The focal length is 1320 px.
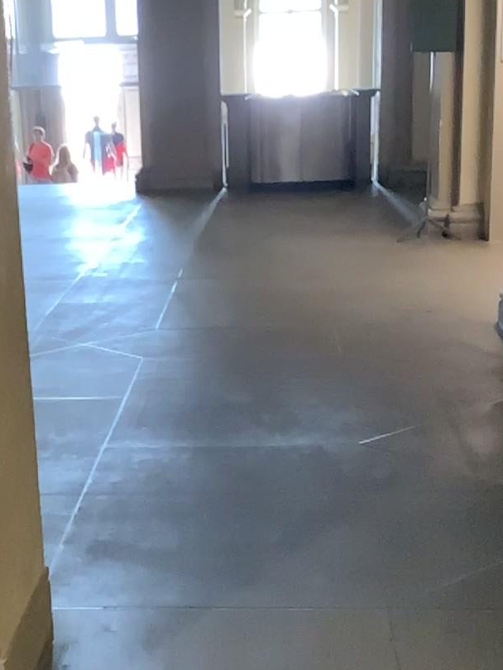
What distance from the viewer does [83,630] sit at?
3.52 meters

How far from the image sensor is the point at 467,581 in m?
3.85

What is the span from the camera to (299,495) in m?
4.60

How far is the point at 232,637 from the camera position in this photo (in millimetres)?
3486

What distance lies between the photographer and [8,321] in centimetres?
302

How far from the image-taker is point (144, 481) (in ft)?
15.4
